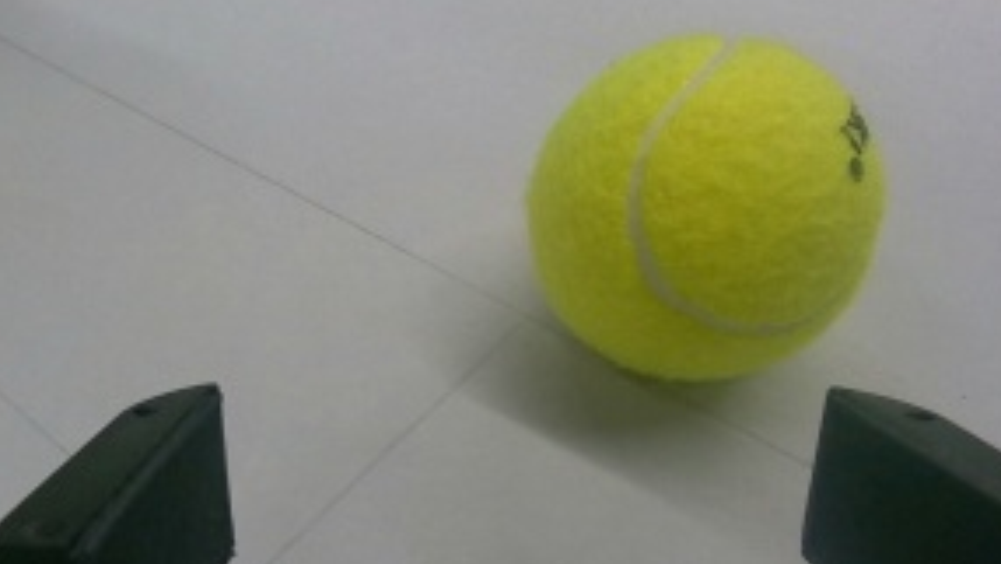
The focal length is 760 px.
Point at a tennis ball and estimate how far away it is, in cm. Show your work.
Pixel: (708, 194)
Edge pixels: (530, 208), (880, 208)
Apparent size = 880 - 530 = 350 px
Actual size ~ 6.1 cm
Distance from the camera = focal length * actual size / apparent size = 760 * 6.1 / 350 = 13.2 cm
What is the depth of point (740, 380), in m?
0.17
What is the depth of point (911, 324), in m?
0.18
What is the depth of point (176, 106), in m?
0.24
